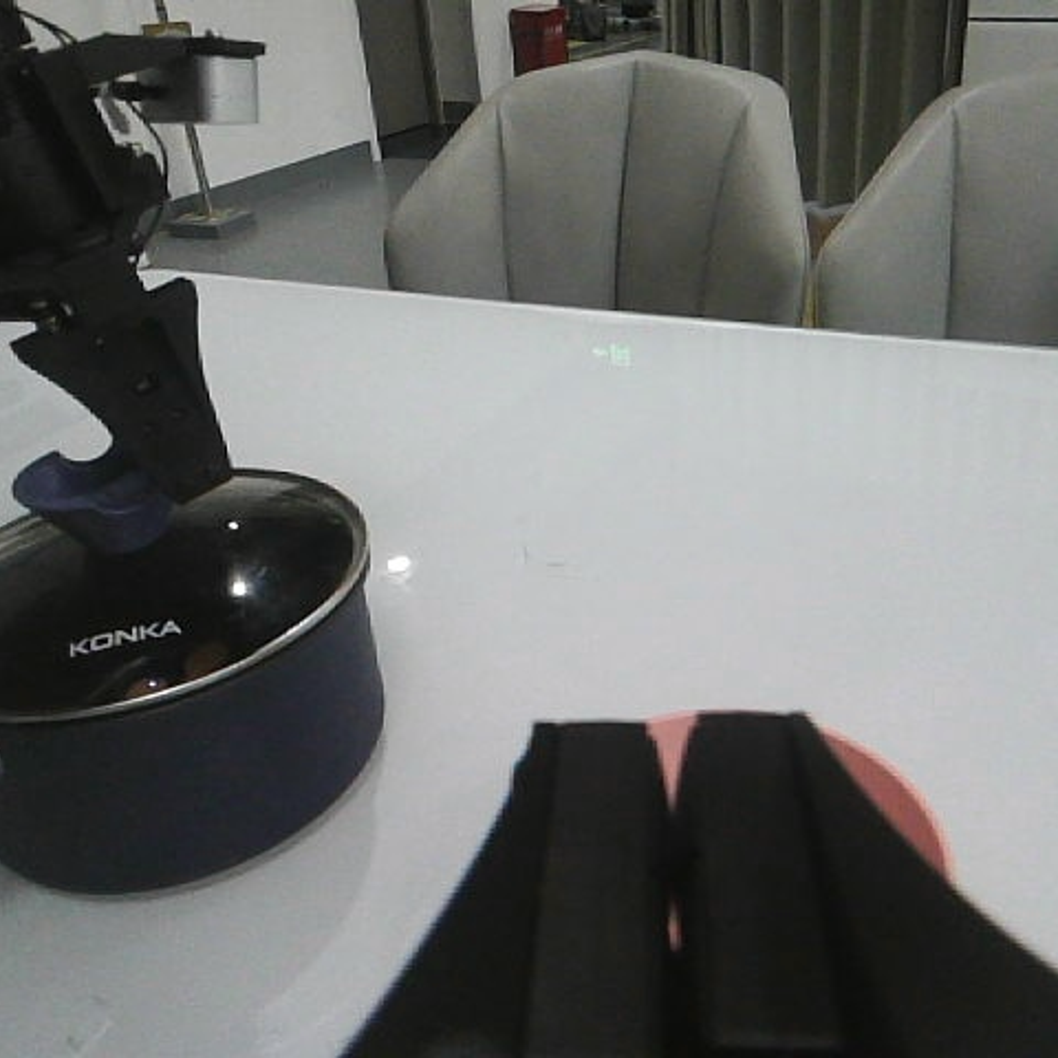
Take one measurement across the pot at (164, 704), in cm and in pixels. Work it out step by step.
True span: about 12.4 cm
Opposite edges: (146, 550), (177, 883)
Span in pixels = sqrt((177 - 146)^2 + (883 - 550)^2) = 334 px
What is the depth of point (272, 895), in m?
0.40
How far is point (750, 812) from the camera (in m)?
0.10
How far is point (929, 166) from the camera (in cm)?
107.8
